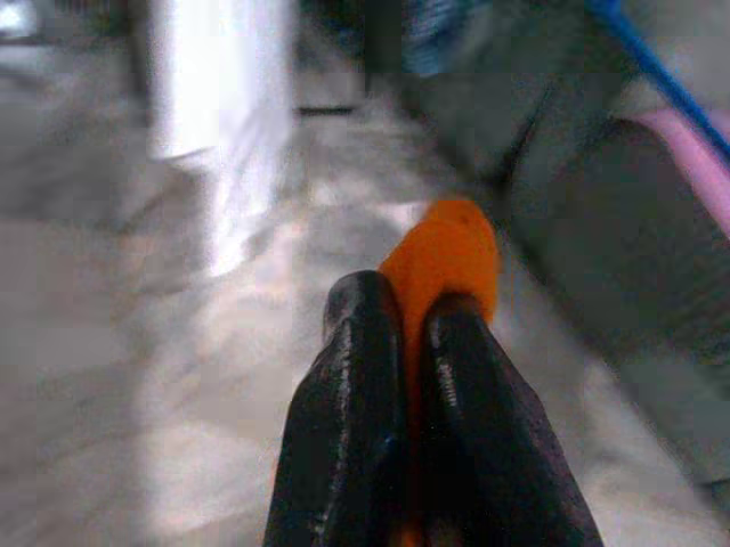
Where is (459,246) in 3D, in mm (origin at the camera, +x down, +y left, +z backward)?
(-5, -17, -85)

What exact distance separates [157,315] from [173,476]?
0.28m

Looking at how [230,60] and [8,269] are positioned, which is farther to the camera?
[8,269]

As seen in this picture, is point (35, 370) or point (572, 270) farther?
point (572, 270)

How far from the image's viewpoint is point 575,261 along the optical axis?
0.92 meters

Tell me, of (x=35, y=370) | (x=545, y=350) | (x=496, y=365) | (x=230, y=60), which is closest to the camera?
(x=496, y=365)

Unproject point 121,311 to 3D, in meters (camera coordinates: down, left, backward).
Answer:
(0.069, 0.422, -0.788)

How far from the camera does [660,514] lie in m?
0.78

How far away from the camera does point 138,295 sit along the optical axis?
0.81 metres

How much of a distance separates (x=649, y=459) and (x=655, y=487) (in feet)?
0.15

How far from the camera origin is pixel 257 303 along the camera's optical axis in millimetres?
837

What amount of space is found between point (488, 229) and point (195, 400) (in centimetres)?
73.0

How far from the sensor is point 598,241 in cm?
85.5

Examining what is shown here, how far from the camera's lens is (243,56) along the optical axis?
2.159ft

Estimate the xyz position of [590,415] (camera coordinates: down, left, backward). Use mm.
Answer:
(267, -412, -850)

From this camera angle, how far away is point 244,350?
0.78 meters

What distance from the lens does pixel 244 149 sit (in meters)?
0.75

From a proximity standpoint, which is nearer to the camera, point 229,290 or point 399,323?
point 399,323

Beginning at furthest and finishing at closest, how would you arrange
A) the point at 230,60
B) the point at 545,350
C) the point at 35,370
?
the point at 545,350, the point at 35,370, the point at 230,60

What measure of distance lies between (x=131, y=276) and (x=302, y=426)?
865 mm

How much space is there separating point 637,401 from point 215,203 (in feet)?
2.80

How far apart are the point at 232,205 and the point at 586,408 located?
73.8 centimetres

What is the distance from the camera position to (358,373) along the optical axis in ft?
0.21
